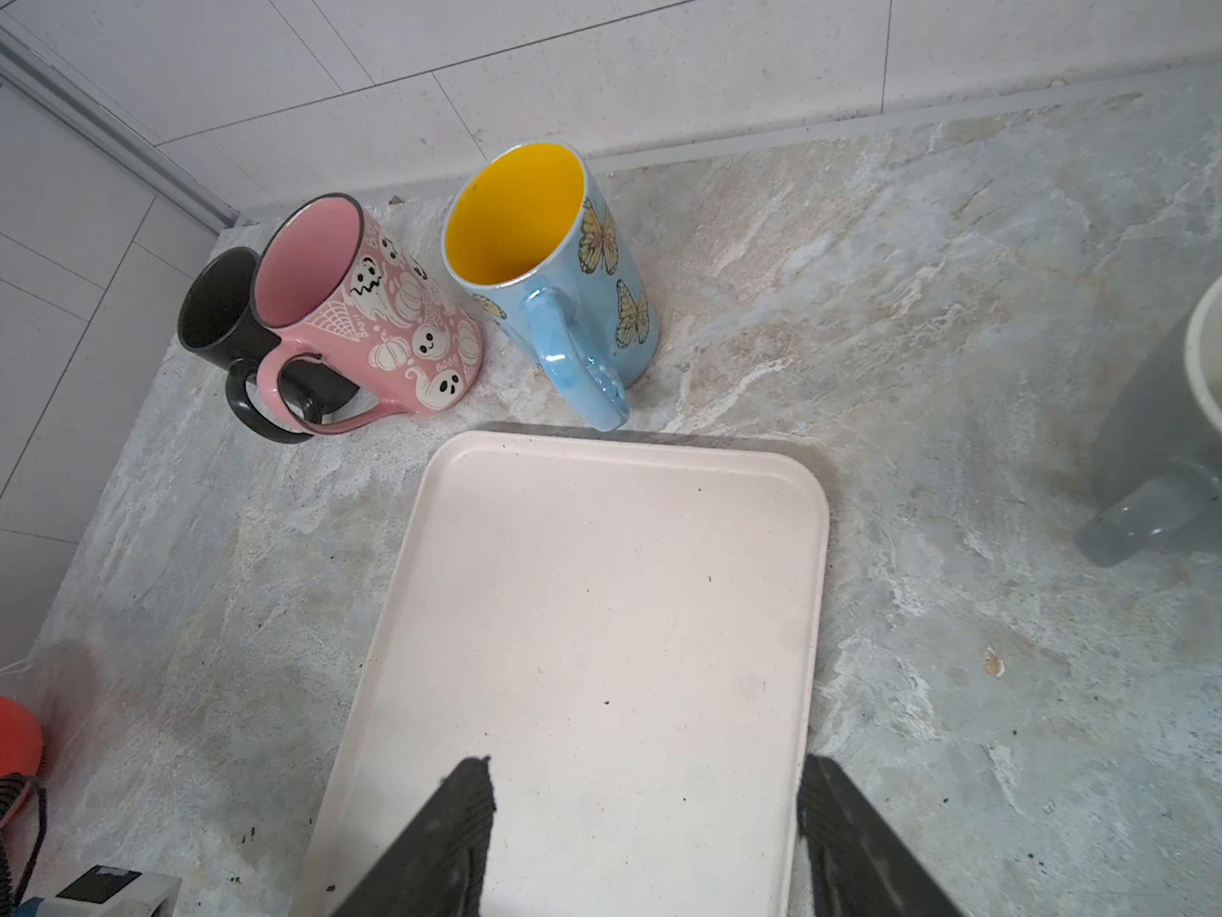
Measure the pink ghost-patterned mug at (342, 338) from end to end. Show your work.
Real size: about 11.8 cm
Edges: (270, 408), (419, 265)
Size in the image = sqrt((419 - 270)^2 + (408 - 265)^2) = 207 px
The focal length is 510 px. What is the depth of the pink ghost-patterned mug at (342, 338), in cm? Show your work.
Depth = focal length * real size / size in the image = 510 * 11.8 / 207 = 29.1 cm
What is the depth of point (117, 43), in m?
0.446
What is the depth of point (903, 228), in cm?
30.7
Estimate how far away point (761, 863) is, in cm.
23.6
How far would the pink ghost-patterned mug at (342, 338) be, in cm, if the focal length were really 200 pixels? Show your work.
Depth = focal length * real size / size in the image = 200 * 11.8 / 207 = 11.4 cm
